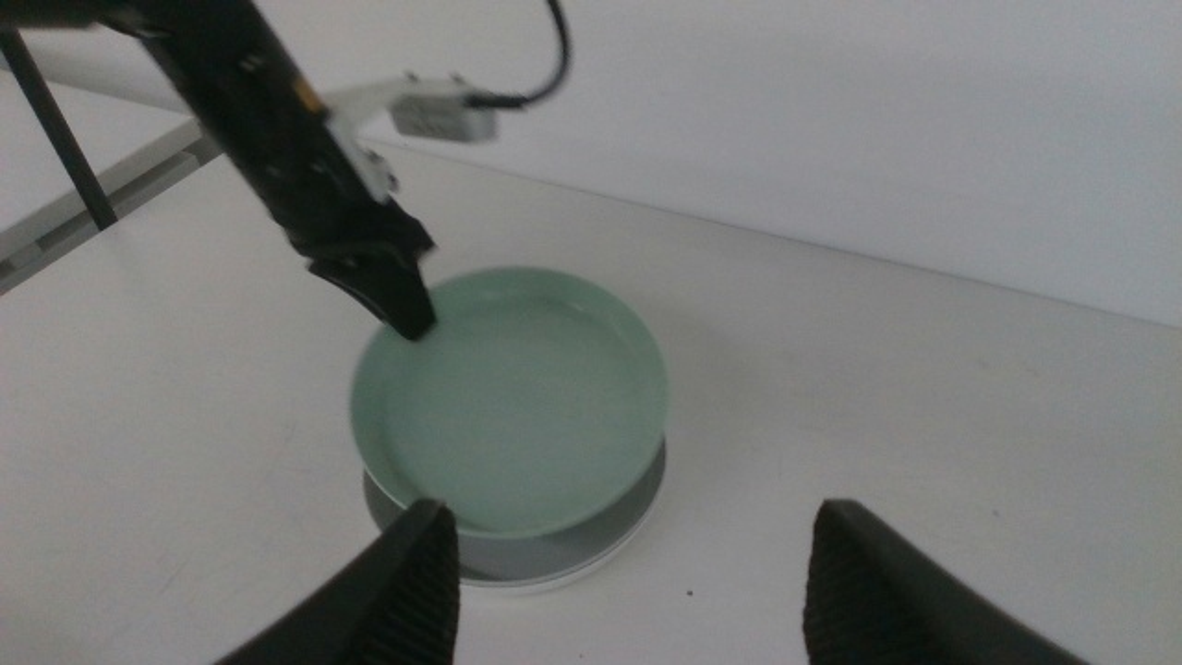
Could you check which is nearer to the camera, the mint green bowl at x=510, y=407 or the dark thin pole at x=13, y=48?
the mint green bowl
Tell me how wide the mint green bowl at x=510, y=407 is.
186 millimeters
